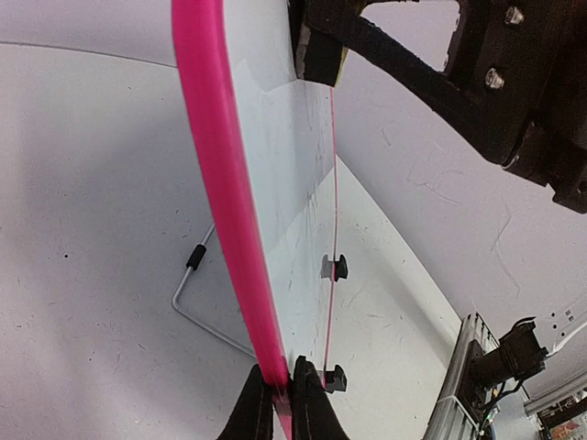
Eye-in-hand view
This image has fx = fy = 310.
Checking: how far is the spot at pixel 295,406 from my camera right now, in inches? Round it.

3 in.

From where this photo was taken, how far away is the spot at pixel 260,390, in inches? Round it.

3 in.

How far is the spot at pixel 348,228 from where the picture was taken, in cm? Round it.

51 cm.

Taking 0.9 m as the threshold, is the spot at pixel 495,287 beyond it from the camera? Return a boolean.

False

